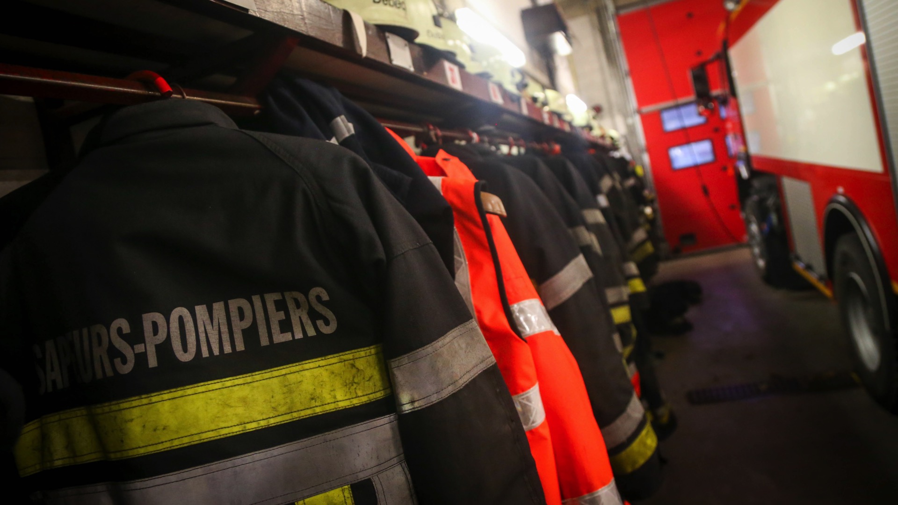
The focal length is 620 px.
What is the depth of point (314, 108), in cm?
113.9
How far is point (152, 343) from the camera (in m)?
0.785
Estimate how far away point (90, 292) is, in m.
0.785
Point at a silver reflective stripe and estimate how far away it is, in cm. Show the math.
Pixel: (439, 367)
Edge pixels: (395, 394), (485, 340)
Size in pixels = √((485 - 395)² + (394 - 340)²) = 105 px
Actual size ≈ 14.2 cm
Distance from the camera = focal length · actual size / size in pixels = 620 · 14.2 / 105 = 83.8 cm
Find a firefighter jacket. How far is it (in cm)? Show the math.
Pixel: (575, 318)
Edge pixels: (499, 159), (655, 488)
Size in pixels = √((655 - 499)² + (488 - 159)²) = 364 px
Actual size ≈ 76.6 cm
Distance from the camera = focal length · actual size / size in pixels = 620 · 76.6 / 364 = 130.5 cm
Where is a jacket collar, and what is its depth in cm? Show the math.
Pixel: (159, 119)
Edge pixels: (96, 126), (224, 112)
Size in pixels = √((224 - 96)² + (126 - 112)²) = 129 px
Actual size ≈ 17.5 cm
Distance from the camera = focal length · actual size / size in pixels = 620 · 17.5 / 129 = 84.1 cm
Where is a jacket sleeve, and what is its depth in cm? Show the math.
Pixel: (429, 348)
Edge pixels: (332, 146), (499, 501)
Size in pixels = √((499 - 332)² + (501 - 146)²) = 392 px
Actual size ≈ 53.2 cm
Distance from the camera = focal length · actual size / size in pixels = 620 · 53.2 / 392 = 84.1 cm
